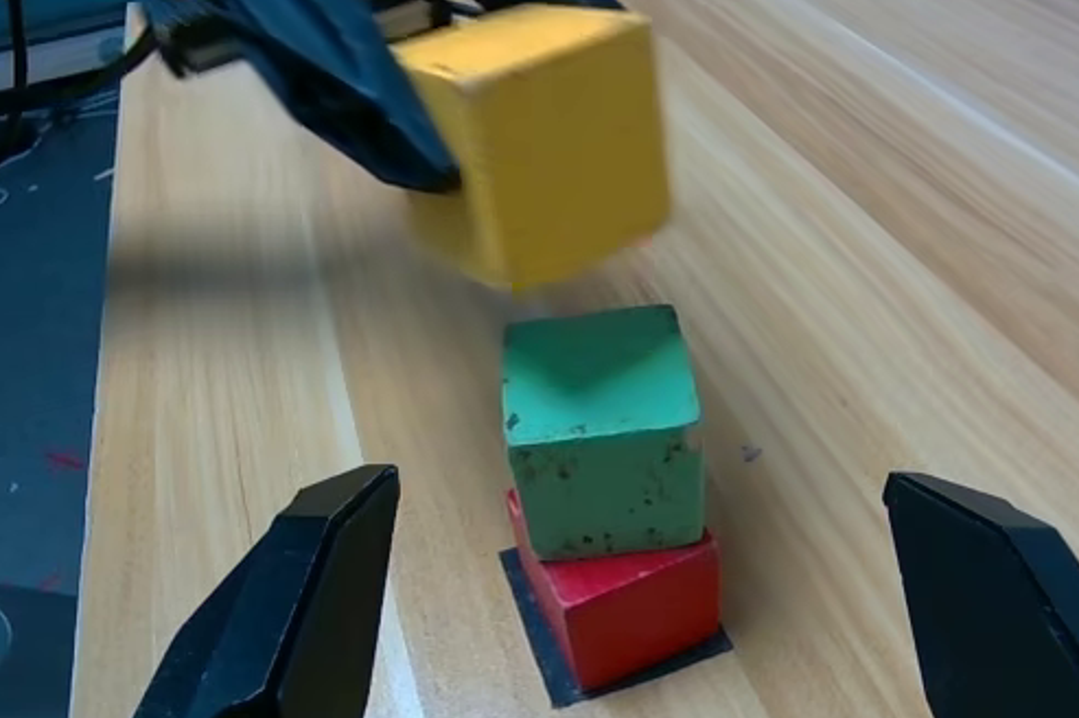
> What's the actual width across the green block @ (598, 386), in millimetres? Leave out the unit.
38
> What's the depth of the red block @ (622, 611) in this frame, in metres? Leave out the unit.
0.202
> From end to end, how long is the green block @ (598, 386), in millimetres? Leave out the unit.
54
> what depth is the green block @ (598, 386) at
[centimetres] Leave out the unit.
18.2
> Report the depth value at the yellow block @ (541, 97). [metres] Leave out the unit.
0.146
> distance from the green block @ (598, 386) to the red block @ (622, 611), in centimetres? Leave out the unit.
5.5
